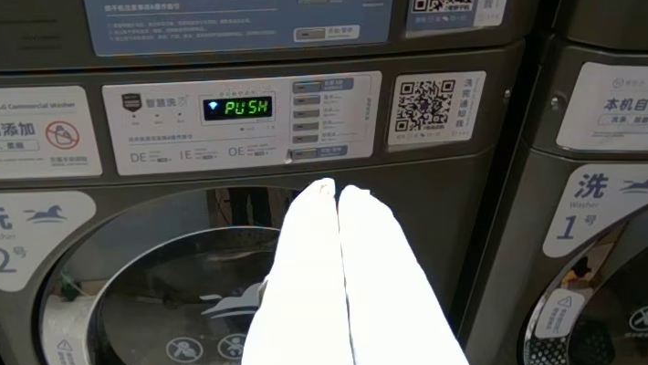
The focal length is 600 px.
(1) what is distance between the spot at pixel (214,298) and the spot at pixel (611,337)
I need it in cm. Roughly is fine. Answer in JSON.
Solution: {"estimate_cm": 62}
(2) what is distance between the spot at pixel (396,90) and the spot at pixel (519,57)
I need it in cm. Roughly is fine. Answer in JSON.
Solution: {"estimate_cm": 15}
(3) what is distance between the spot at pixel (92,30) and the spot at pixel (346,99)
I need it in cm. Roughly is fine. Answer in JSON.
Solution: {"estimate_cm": 25}
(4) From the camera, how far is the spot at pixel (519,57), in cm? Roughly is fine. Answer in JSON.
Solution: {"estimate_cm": 68}
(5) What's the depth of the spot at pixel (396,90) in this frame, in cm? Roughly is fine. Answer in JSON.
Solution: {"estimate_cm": 64}
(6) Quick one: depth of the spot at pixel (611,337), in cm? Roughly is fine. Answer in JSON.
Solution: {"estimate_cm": 94}
